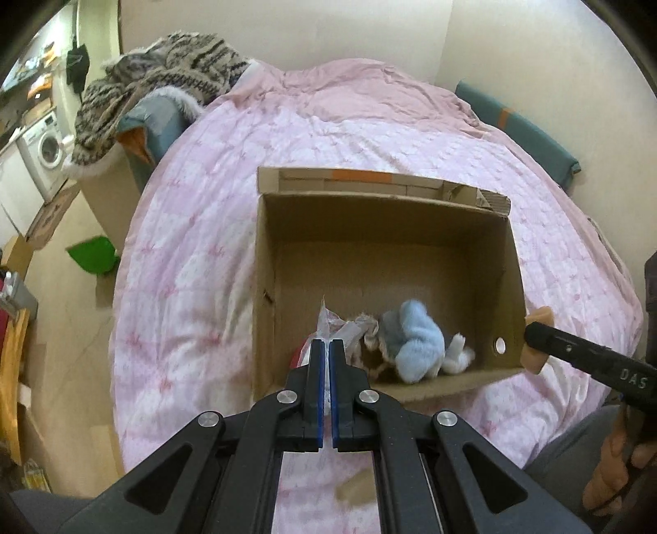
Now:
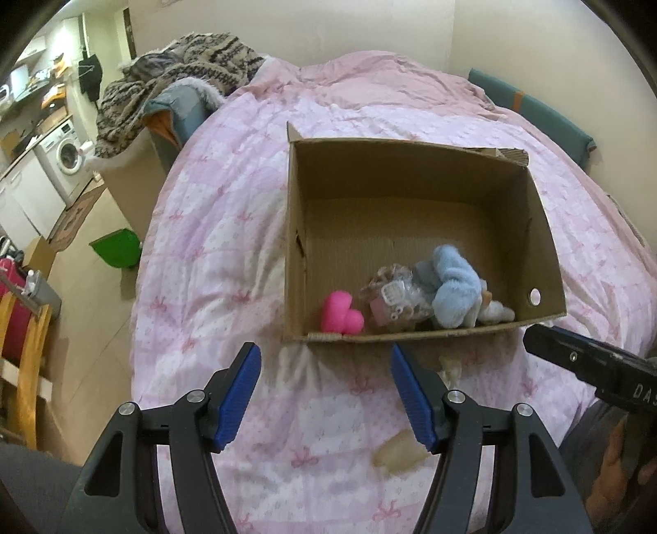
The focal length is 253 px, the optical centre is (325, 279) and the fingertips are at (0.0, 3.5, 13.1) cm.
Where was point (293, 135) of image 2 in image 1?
[264, 179]
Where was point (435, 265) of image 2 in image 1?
[401, 321]
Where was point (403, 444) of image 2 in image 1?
[363, 481]
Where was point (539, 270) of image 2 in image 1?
[506, 321]
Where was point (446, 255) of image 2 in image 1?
[412, 313]
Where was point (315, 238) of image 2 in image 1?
[284, 283]
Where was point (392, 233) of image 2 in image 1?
[363, 279]
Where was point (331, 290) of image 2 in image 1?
[300, 337]
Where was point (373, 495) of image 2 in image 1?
[337, 523]
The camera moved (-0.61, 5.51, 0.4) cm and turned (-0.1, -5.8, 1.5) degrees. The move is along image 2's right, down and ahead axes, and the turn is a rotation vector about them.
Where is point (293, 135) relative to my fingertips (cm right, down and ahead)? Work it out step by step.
Same point in image 1: (264, 179)
Lens distortion: too large to triangulate
Depth ≈ 22.5 cm
Right of the camera ≈ -3.2 cm
Down from the camera ≈ -14.5 cm
Offset = (right, down, depth) - fingertips = (-3.2, -14.5, 22.5) - (0.0, 3.5, 13.1) = (-3.2, -18.0, 9.4) cm
Is that point where the fingertips would close? no
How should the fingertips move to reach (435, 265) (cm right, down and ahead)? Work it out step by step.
Same point in image 1: (401, 321)
Lens distortion: small
Without the rotation = (401, 321) rotated by (0.1, 5.8, -1.5) degrees = (431, 320)
Disparity in y = 320 - 265 = 55 px
Pixels from centre = 320 - 279 = 41 px
Depth = (focal length × move down - pixels from centre × move ahead) / disparity = (253 × 5.51 - 41 × 0.4) / 55 = (1394.03 - 16.4) / 55 = 1377.63 / 55 = 25.0 cm
Right of the camera ≈ 11.6 cm
Down from the camera ≈ -1.4 cm
Offset = (right, down, depth) - fingertips = (11.6, -1.4, 25.0) - (0.0, 3.5, 13.1) = (11.6, -4.9, 11.9) cm
Is that point where the fingertips would close? no
